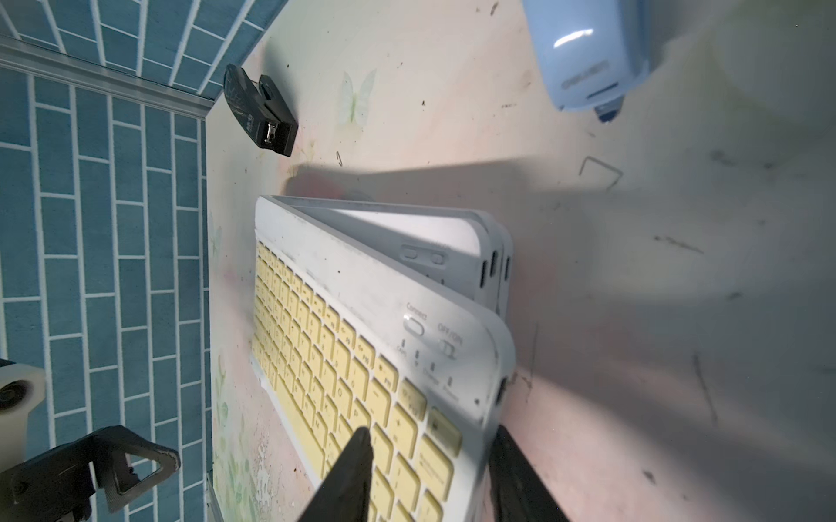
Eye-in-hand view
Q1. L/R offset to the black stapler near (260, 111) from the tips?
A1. For the black stapler near (260, 111): 0.140 m left.

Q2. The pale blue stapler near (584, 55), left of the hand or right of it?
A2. right

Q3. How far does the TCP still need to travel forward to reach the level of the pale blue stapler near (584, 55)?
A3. Around 0.027 m forward.

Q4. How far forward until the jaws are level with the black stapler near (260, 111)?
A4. The black stapler near (260, 111) is 0.216 m ahead.

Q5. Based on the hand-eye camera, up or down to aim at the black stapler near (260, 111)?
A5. Should be up.

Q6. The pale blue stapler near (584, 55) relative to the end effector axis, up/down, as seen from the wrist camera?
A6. Shift 0.100 m up to line up.

